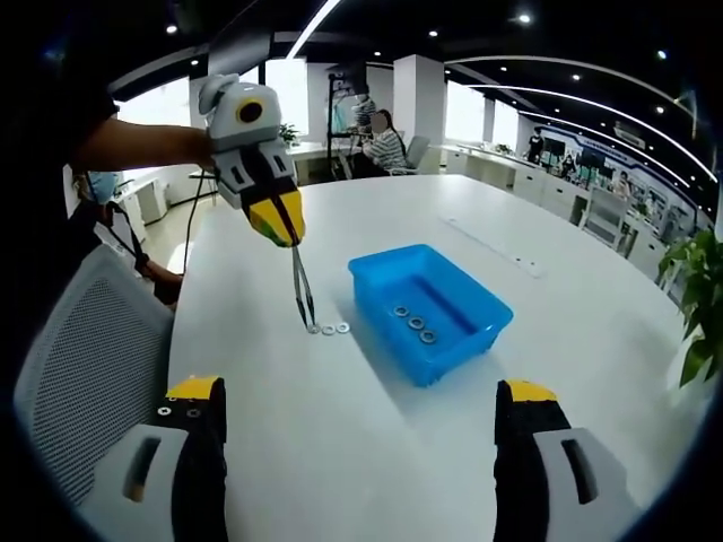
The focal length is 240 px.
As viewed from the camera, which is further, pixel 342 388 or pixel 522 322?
pixel 522 322

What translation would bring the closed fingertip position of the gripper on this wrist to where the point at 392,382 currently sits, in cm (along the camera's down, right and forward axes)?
(4.0, 2.4, 8.7)

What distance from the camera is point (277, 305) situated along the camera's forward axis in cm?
29.9

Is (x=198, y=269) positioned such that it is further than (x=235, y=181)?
Yes

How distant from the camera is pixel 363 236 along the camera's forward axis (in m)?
0.467

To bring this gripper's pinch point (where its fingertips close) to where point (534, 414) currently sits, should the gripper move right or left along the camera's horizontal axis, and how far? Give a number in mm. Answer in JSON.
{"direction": "right", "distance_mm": 61}

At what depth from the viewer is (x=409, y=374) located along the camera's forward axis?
0.705ft

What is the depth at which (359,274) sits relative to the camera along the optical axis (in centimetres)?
26.9

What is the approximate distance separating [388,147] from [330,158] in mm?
570

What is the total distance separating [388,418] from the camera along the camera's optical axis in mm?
181

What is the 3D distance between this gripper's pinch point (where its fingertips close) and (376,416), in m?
0.083

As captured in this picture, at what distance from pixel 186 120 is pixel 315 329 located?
4693mm

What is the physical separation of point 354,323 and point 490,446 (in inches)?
7.93

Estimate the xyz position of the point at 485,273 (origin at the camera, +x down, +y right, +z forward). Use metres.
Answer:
(-0.004, 0.205, 0.365)

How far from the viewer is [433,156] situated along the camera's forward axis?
142.06 inches

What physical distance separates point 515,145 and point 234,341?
708.8 centimetres

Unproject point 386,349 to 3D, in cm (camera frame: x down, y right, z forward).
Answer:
(7.8, 2.6, 24.6)

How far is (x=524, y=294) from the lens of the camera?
0.319 meters

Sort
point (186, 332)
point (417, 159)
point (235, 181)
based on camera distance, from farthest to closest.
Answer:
point (417, 159)
point (186, 332)
point (235, 181)

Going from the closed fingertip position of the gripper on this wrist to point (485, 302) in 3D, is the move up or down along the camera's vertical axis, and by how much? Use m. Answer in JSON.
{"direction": "up", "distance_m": 0.032}

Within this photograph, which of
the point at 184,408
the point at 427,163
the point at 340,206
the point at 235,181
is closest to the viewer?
the point at 184,408

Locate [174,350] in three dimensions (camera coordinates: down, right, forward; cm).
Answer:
(9.3, -23.5, 21.9)

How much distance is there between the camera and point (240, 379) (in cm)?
20.3

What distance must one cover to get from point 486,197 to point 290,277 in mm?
777

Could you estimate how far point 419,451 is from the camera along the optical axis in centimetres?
15.3

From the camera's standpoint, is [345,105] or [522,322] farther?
[345,105]

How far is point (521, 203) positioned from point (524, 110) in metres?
6.561
